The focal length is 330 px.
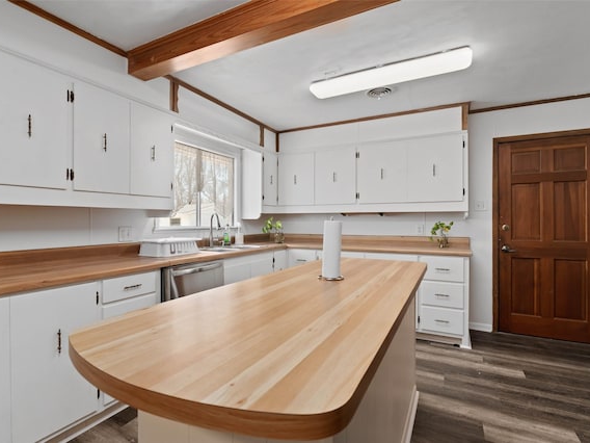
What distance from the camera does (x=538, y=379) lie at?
2559 millimetres

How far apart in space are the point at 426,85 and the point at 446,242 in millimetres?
1640

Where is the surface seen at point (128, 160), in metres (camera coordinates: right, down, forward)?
(-1.23, -0.45, 2.41)

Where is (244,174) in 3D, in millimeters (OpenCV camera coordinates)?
(-655, -611, 4262)

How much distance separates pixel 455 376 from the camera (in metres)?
2.58

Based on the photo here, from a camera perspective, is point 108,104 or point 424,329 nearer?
point 108,104

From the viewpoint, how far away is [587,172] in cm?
331

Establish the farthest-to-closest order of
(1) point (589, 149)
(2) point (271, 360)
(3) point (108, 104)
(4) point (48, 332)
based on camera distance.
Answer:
(1) point (589, 149)
(3) point (108, 104)
(4) point (48, 332)
(2) point (271, 360)

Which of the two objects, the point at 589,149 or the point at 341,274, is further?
the point at 589,149

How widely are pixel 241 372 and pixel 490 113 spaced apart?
4.05 m

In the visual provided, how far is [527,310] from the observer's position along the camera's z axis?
3533 millimetres

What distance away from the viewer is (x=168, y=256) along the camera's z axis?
256 centimetres

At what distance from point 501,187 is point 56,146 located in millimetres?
4013

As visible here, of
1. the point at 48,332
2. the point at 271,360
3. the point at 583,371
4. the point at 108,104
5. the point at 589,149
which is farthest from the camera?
the point at 589,149

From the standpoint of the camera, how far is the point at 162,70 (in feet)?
7.74

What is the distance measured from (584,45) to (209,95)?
3.00 meters

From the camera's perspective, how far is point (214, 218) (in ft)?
12.3

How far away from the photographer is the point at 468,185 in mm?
3738

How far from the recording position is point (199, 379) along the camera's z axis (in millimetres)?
583

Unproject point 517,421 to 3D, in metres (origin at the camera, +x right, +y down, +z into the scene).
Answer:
(1.33, 1.20, 2.03)

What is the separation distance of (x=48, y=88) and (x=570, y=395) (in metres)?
3.90

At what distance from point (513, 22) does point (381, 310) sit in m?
2.15
